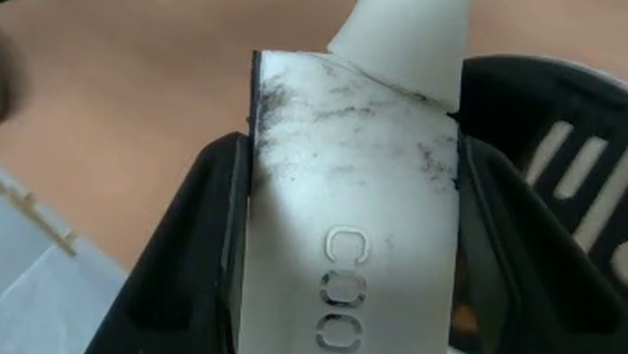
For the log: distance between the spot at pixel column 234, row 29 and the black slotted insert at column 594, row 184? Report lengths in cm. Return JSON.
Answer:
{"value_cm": 45.4}
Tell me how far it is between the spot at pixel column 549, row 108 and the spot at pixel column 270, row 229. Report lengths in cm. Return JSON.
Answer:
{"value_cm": 18.2}
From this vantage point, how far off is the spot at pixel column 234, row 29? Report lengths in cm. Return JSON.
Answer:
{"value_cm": 61.4}
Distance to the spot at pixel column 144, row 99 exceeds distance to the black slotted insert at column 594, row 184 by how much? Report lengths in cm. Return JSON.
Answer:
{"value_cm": 33.0}
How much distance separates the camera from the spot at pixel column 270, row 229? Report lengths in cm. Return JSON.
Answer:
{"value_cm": 11.7}
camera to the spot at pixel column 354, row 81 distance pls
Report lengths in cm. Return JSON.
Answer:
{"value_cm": 11.9}
